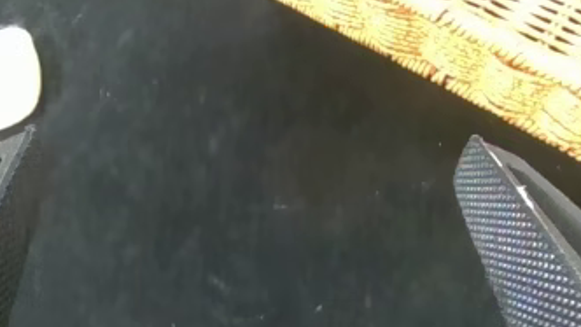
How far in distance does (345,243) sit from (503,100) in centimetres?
9.3

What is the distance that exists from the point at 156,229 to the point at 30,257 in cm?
8.3

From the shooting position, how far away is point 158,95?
0.32 metres

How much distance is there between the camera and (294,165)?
11.53 inches

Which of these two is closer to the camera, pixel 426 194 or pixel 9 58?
pixel 426 194

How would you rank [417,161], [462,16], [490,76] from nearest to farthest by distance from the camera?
[462,16] < [490,76] < [417,161]

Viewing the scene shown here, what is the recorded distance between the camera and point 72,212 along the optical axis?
0.32m

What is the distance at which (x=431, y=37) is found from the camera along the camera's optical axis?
10.13 inches

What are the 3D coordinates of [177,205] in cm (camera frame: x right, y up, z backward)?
(-6.1, -2.3, -30.1)

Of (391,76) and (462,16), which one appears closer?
(462,16)

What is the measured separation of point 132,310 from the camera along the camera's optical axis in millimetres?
289

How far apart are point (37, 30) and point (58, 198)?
0.397 ft

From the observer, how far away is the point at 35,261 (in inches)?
12.28

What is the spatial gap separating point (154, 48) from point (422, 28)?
0.16 metres

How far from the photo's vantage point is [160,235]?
11.75 inches

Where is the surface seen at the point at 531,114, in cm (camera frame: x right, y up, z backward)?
(10.0, 2.0, -25.8)

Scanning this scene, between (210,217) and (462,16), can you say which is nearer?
(462,16)

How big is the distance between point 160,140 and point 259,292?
0.10 metres

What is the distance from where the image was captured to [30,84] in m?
0.34

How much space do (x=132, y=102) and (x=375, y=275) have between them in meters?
0.17

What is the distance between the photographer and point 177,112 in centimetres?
31.7

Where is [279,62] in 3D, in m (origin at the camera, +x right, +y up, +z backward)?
(-0.007, 0.055, -0.312)

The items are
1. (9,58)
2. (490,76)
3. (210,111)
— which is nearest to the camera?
(490,76)
